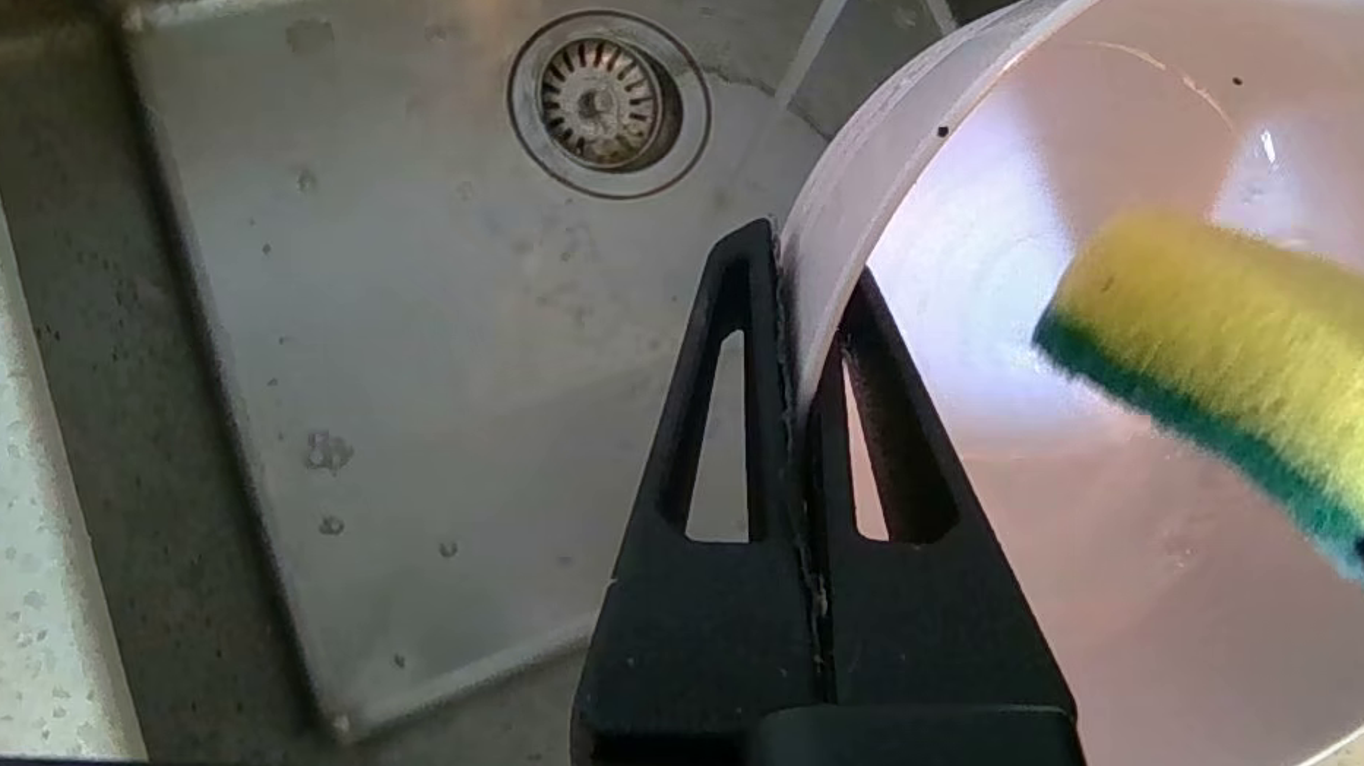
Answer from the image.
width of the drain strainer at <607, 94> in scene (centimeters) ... 11
